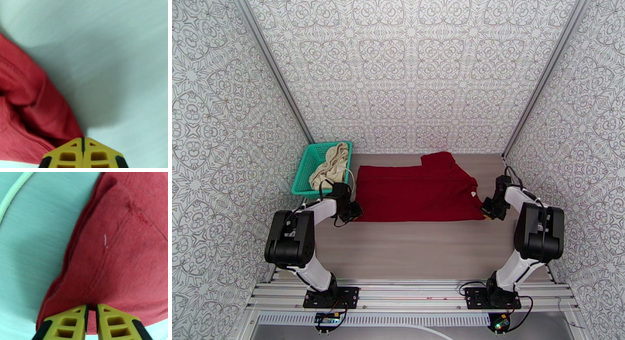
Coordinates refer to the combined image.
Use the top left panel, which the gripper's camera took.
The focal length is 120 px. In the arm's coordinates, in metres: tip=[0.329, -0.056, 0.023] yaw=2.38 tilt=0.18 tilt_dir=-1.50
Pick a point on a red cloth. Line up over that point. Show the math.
Red cloth: at (16, 110)
Spot straight below the gripper: (89, 133)
Offset right in the image ≈ -0.069 m
Offset up in the image ≈ 0.022 m
Image right, in the arm's axes = (cos(yaw), sin(yaw)) = (cos(2.38), sin(2.38)) = (-0.724, 0.690)
Image up, in the arm's axes = (-sin(yaw), cos(yaw)) = (-0.690, -0.724)
Move = offset right × image right + offset up × image up = -0.069 × (-0.724, 0.690) + 0.022 × (-0.690, -0.724) = (0.035, -0.064) m
Target = tip + move = (0.329, -0.056) + (0.035, -0.064) = (0.364, -0.120) m
Length of the move = √(0.035² + (-0.064)²) = 0.073 m
Already lined up (within 0.02 m)? 0.073 ≥ 0.02, so no
